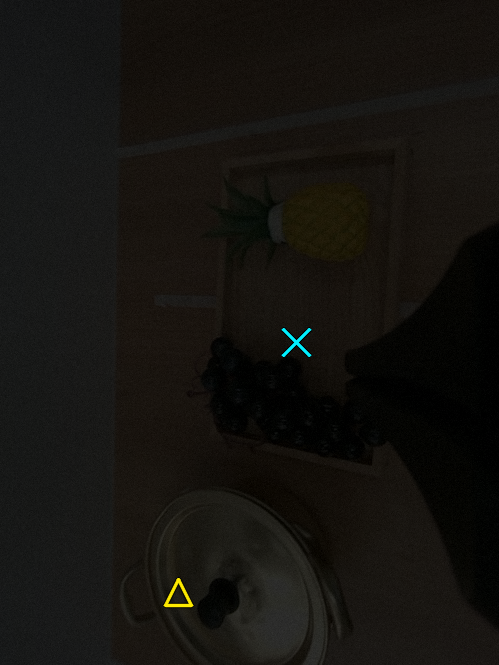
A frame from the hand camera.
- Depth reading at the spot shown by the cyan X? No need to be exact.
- It's 36 cm away.
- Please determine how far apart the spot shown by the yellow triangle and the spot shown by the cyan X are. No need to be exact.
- approx 25 cm
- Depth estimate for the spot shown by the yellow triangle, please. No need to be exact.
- It's 35 cm away.
